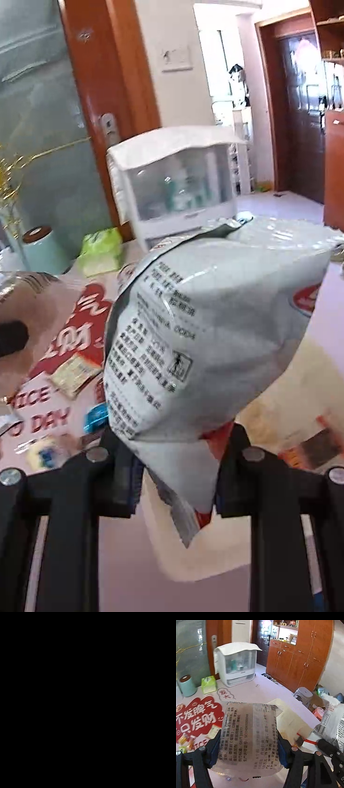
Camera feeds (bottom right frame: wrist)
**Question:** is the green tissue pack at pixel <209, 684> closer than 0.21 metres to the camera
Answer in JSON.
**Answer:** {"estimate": false}

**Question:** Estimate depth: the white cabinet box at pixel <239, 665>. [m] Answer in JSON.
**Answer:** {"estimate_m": 0.545}

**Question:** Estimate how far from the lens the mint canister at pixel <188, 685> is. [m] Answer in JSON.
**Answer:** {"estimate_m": 0.429}

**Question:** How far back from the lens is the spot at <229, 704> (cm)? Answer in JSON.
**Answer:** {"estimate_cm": 11.5}

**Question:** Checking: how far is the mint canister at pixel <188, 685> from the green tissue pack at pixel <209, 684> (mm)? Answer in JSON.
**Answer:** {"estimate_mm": 151}

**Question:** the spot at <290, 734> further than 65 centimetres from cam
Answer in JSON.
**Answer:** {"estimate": false}

